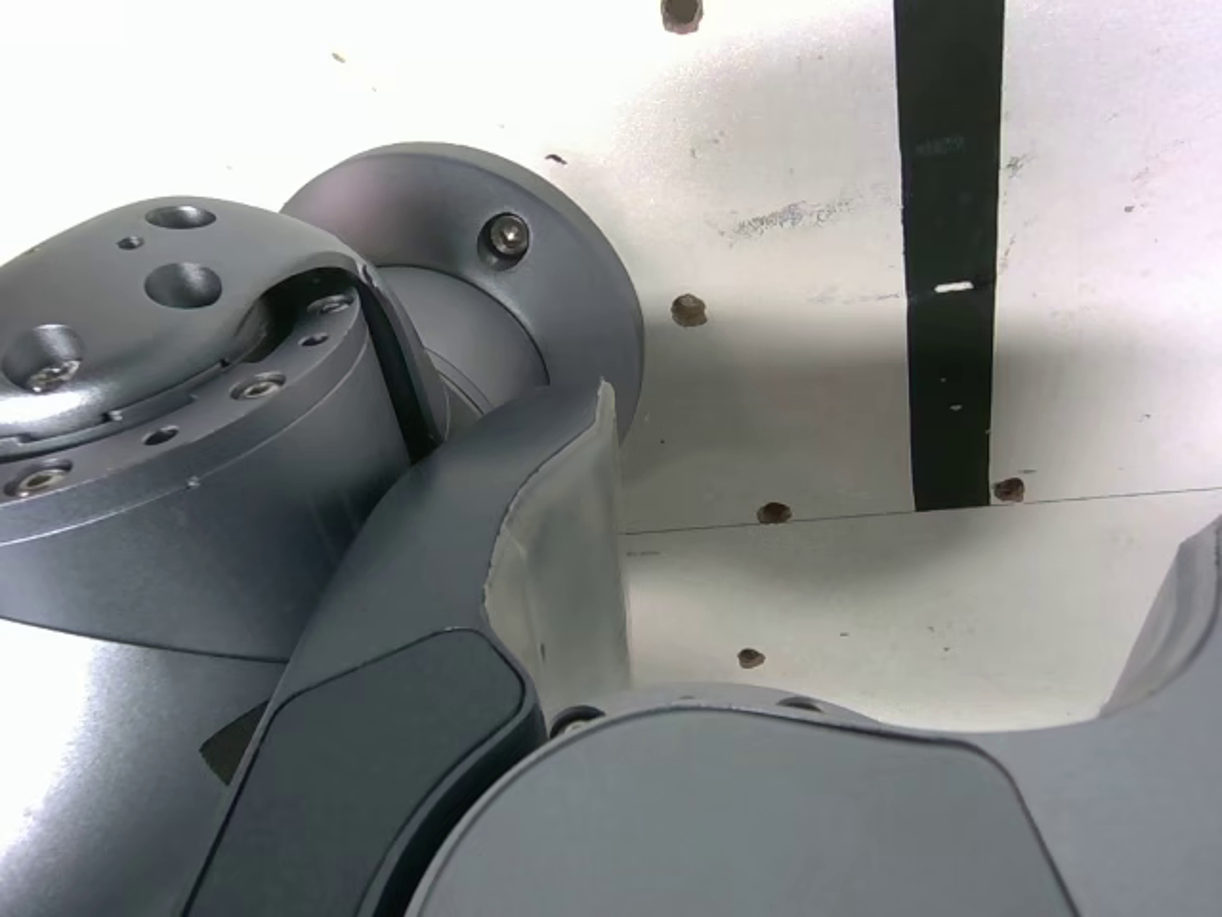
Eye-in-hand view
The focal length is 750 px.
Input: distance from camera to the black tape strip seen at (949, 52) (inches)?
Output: 5.8 inches
